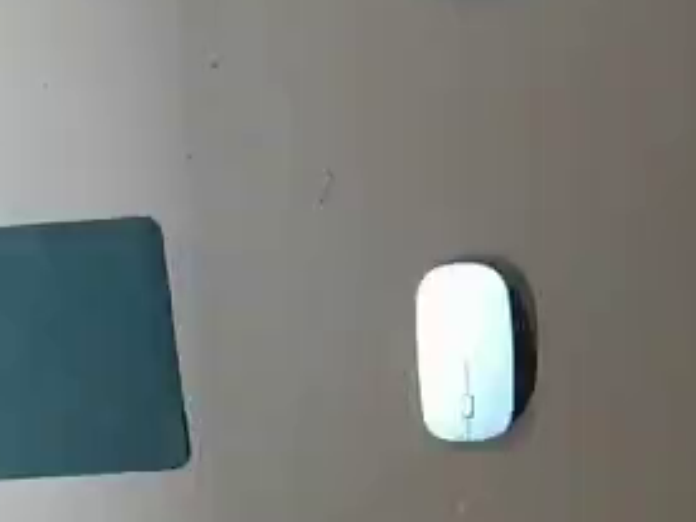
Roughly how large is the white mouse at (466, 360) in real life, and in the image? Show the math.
Actual span ≈ 11.0 cm
Endpoints: (466, 263), (466, 440)
Span in pixels = 440 - 263 = 177 px
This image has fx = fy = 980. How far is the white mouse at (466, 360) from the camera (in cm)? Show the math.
Distance = focal length · actual span / span in pixels = 980 · 11.0 / 177 = 60.9 cm
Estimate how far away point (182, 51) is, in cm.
57.9
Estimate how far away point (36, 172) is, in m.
0.59
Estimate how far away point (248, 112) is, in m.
0.58
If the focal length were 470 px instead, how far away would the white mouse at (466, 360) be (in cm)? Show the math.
Distance = focal length · actual span / span in pixels = 470 · 11.0 / 177 = 29.2 cm
